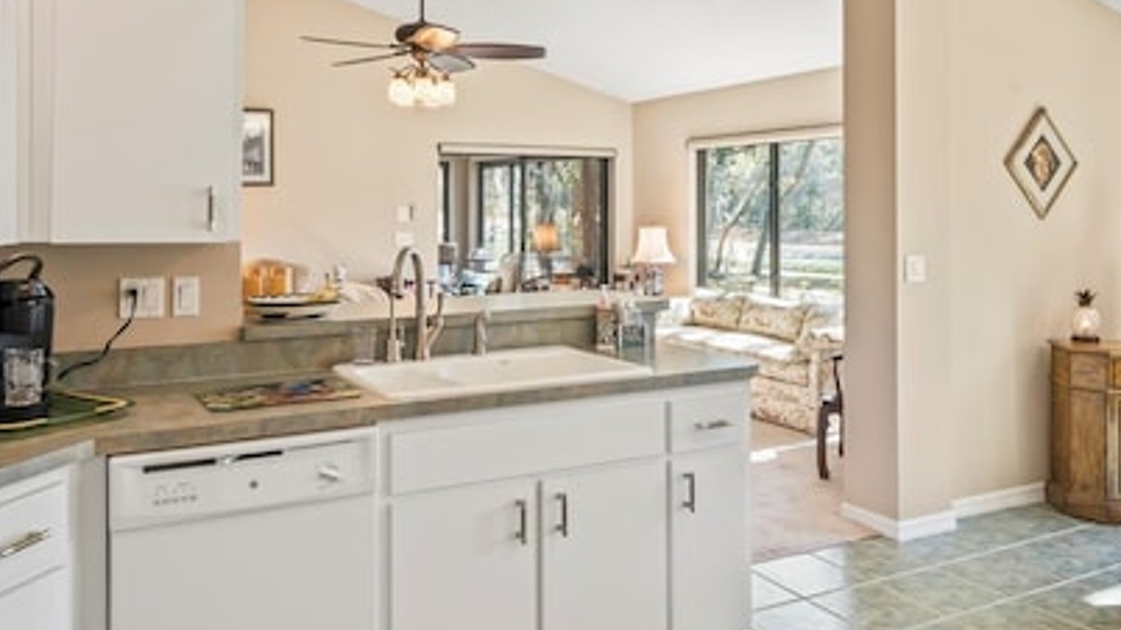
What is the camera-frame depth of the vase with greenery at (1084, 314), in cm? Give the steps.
Edges: (1088, 288), (1084, 342)
Physical size across the line of sight ≈ 26.5 cm
Size in the image = sqrt((1088 - 1084)^2 + (342 - 288)^2) = 54 px
Focal length ≈ 870 px
Distance from the camera = focal length * physical size / size in the image = 870 * 26.5 / 54 = 426.9 cm
